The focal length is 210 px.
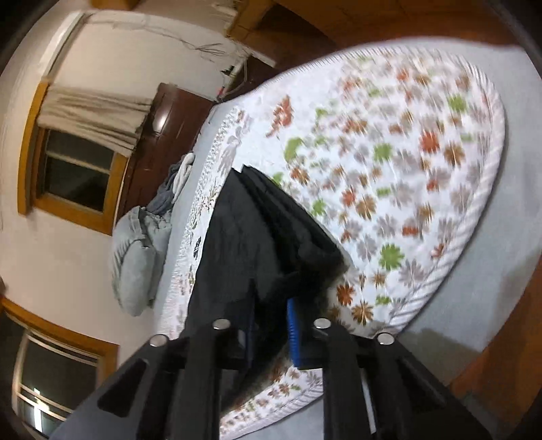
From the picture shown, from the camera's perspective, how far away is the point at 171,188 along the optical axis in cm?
137.9

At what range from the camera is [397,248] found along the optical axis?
94 millimetres

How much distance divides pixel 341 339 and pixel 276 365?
0.113 metres

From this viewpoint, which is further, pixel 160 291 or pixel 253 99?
pixel 160 291

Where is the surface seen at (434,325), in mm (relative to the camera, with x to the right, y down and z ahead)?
(82, 48, 72)

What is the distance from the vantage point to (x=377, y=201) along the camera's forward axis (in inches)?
4.22

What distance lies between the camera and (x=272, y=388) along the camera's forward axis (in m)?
0.147

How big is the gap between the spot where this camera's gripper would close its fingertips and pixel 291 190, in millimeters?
90

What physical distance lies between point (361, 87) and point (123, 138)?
200.1cm

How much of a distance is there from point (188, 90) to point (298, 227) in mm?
2015

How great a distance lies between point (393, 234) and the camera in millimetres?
97

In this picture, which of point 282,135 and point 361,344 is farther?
point 282,135

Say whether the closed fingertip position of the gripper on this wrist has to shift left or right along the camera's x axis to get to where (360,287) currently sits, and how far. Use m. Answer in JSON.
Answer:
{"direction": "right", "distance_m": 0.050}

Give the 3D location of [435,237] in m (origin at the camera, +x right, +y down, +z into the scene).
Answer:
(0.082, 0.003, 0.079)

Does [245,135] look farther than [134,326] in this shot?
No

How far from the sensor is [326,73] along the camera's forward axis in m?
0.190

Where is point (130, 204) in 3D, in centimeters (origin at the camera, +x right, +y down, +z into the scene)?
(-141.0, -26.0, 174.1)

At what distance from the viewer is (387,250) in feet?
0.325

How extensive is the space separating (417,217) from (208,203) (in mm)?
470

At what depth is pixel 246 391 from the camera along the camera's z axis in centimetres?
17.3

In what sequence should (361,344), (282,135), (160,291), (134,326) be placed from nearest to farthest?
(361,344) < (282,135) < (160,291) < (134,326)

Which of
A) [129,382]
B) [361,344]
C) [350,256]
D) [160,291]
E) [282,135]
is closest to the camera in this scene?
[129,382]

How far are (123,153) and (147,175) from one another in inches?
13.28

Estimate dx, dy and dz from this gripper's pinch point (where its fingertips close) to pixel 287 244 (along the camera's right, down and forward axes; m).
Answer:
(0.010, -0.026, 0.011)

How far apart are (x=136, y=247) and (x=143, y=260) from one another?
3.75 inches

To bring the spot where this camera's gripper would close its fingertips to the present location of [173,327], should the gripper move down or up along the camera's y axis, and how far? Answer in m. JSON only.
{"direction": "down", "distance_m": 0.348}

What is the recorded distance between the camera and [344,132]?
0.461ft
